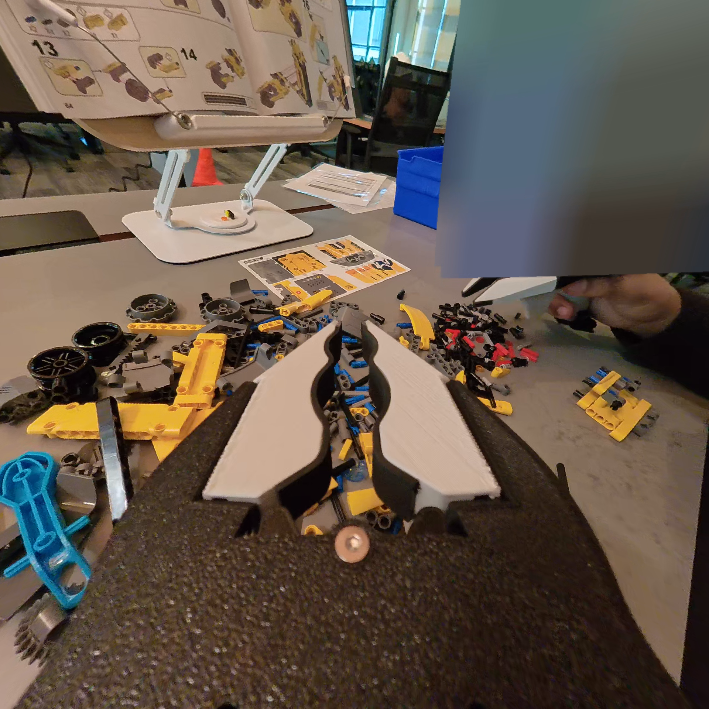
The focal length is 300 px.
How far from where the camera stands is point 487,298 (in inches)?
10.42

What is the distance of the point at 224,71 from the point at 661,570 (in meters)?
0.500

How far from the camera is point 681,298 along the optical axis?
0.280 meters

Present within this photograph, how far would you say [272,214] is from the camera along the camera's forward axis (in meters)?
0.490

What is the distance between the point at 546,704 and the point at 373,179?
2.863 ft

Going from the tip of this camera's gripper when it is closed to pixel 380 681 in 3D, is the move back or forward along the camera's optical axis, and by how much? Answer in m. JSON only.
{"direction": "back", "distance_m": 0.114}

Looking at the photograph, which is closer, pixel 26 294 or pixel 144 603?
pixel 144 603

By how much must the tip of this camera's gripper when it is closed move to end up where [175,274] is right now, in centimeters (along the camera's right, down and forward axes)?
(-19.9, -7.4, 17.9)

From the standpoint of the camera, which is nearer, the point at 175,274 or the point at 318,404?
the point at 318,404

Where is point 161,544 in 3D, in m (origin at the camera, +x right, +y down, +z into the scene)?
(-0.036, 0.035, 0.055)

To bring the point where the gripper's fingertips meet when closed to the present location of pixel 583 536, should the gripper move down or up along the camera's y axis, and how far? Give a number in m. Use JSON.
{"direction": "down", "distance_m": 0.049}

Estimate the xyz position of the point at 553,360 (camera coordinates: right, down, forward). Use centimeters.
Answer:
(20.9, 0.7, 31.3)

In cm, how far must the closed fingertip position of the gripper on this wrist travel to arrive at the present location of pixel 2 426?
23.0

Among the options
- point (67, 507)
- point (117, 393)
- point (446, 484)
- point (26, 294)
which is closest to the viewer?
point (446, 484)

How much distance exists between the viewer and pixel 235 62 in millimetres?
280

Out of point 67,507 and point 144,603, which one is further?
point 67,507

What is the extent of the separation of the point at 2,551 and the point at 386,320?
298mm

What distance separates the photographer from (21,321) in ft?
0.824

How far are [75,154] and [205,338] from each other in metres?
3.847

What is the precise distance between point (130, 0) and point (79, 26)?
0.045 metres

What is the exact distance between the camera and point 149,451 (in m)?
0.187

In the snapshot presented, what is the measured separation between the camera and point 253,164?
11.130 feet

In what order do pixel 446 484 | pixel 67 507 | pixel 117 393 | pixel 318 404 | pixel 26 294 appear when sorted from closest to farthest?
pixel 446 484
pixel 318 404
pixel 67 507
pixel 117 393
pixel 26 294

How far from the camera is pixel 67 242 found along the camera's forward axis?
13.86 inches

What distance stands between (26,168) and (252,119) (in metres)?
3.509

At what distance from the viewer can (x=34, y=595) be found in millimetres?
136

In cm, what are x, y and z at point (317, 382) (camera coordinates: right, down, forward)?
(-1.2, 0.9, 9.6)
